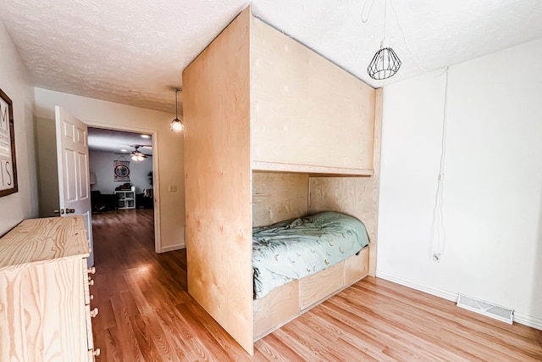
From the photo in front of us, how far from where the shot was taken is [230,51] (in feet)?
5.02

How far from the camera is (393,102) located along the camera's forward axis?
2.52 m

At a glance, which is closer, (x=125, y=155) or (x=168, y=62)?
(x=168, y=62)

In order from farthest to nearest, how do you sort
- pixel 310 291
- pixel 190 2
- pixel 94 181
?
pixel 94 181
pixel 310 291
pixel 190 2

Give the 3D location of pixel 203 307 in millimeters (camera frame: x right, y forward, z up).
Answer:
(-628, 2016, -1176)

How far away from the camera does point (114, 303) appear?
2.08 meters

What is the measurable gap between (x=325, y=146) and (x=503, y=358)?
6.33 ft

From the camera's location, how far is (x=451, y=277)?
2.15m

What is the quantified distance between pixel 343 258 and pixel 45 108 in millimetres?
3938

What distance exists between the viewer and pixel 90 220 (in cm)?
277

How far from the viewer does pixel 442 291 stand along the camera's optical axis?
2.20 m

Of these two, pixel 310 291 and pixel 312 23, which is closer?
pixel 312 23

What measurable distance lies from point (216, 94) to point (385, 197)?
220 cm

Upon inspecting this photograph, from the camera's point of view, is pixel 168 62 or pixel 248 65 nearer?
pixel 248 65

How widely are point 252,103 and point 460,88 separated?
2076 millimetres

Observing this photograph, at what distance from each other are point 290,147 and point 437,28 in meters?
1.35

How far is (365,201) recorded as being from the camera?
2719 mm

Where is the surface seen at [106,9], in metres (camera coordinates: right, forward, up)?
(-1.07, 1.40, 1.11)

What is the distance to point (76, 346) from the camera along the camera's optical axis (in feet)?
2.97

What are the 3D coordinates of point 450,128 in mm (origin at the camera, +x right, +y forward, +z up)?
(1768, 2135, 518)

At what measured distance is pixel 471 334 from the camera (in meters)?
1.69

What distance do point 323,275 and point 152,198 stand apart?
28.2ft

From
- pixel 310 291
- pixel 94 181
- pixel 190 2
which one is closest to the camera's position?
pixel 190 2
